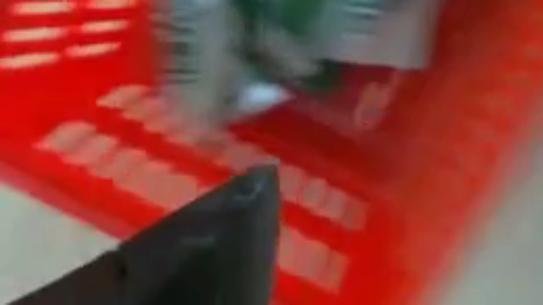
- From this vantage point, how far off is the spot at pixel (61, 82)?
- 7.1 in.
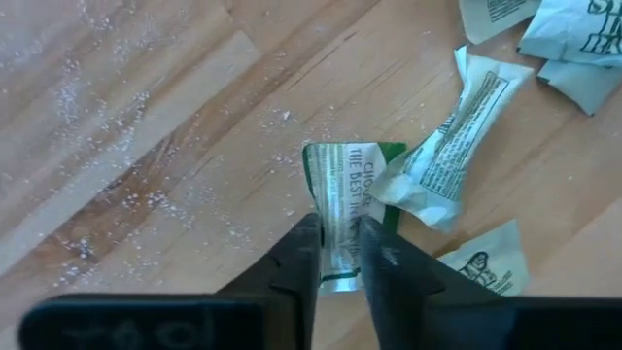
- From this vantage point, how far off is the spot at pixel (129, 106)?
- 3.0 in.
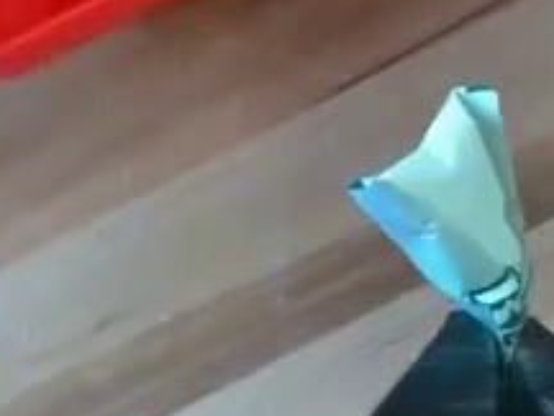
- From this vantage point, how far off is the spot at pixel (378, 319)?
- 7.0 in.
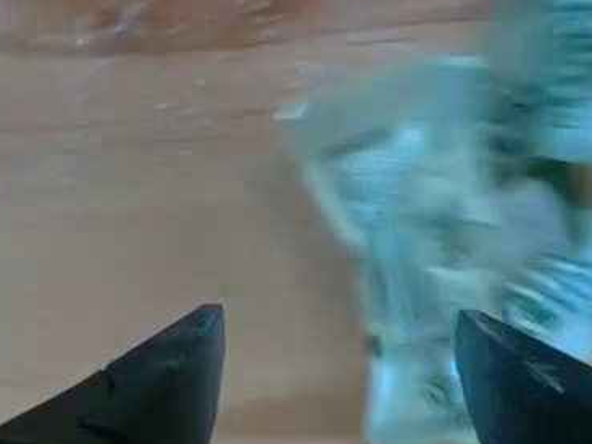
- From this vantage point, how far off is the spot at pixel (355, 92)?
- 4.0 in.
